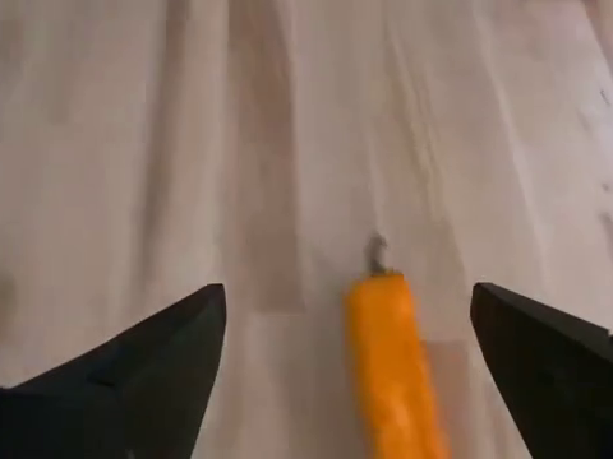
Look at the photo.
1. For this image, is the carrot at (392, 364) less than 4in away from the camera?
No
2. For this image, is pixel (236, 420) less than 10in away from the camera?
Yes
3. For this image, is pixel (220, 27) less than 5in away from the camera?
No
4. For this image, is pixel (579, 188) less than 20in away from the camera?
Yes
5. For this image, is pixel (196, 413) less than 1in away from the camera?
No
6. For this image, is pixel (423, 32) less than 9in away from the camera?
No
